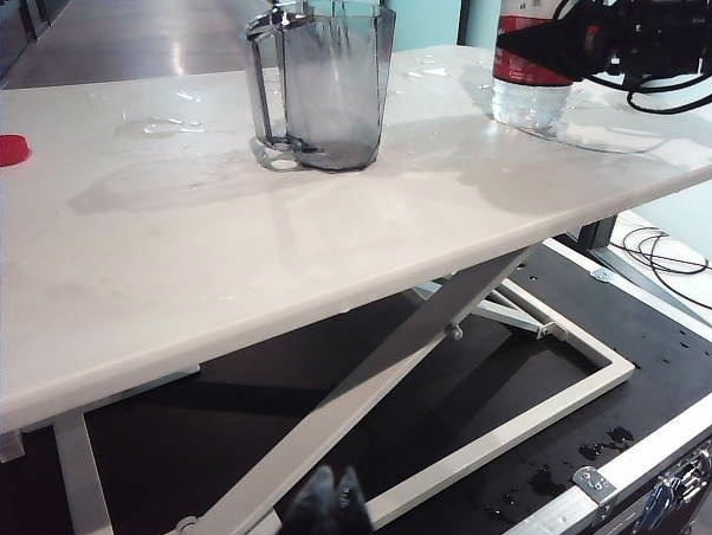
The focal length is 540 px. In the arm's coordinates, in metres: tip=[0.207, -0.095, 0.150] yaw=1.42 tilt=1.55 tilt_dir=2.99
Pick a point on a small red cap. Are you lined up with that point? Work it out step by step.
Small red cap: at (8, 148)
Where the gripper would land if it went straight down: below the picture
Gap right in the picture ~ -0.260 m
Gap up in the picture ~ 0.309 m
Picture right, in the arm's axes = (cos(yaw), sin(yaw)) = (cos(1.42), sin(1.42)) = (0.150, 0.989)
Picture up, in the arm's axes = (-sin(yaw), cos(yaw)) = (-0.989, 0.150)
Move = gap right * picture right + gap up * picture up = -0.260 * (0.150, 0.989) + 0.309 * (-0.989, 0.150) = (-0.345, -0.211) m
Goal = tip + move = (0.207, -0.095) + (-0.345, -0.211) = (-0.138, -0.306) m
Length of the move = sqrt((-0.345)**2 + (-0.211)**2) = 0.404 m
Lined up (within 0.02 m)? 0.404 >= 0.02, so no
